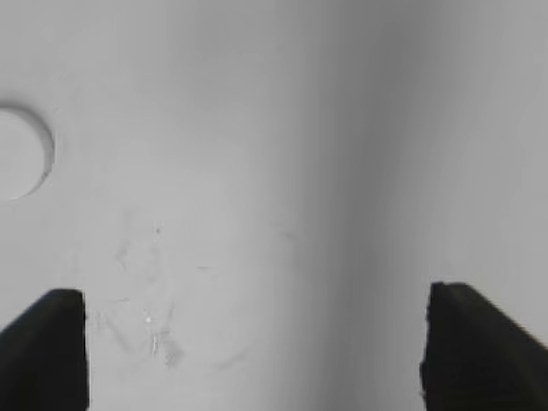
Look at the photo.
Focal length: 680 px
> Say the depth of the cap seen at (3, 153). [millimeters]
295 millimeters.
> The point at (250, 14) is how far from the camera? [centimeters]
28.7 centimeters.
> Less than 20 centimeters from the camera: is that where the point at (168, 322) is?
No.
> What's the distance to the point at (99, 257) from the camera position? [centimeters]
30.7 centimeters.
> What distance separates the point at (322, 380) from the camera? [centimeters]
32.1 centimeters.
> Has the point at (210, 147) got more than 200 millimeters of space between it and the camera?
Yes.
